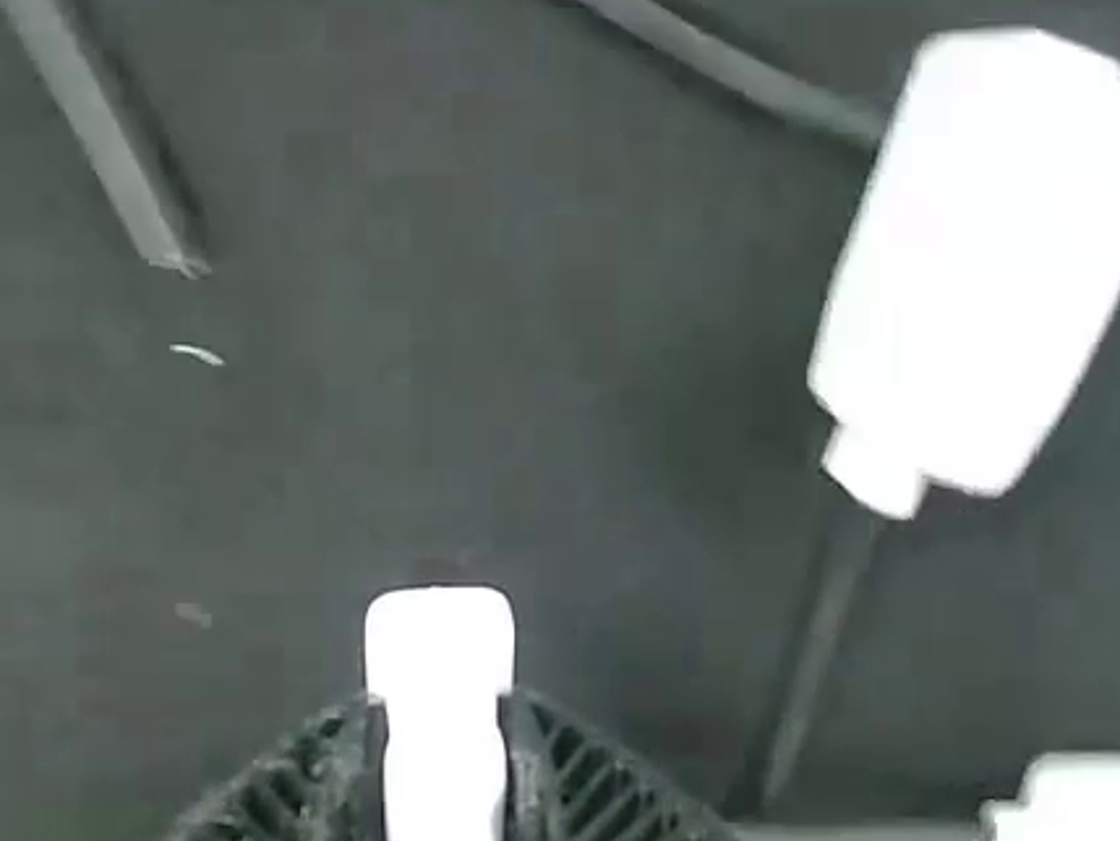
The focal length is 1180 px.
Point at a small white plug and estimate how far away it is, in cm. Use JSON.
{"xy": [437, 688], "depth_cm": 12.6}
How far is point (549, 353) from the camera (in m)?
0.165
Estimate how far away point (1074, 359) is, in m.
0.151
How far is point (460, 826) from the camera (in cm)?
12.1
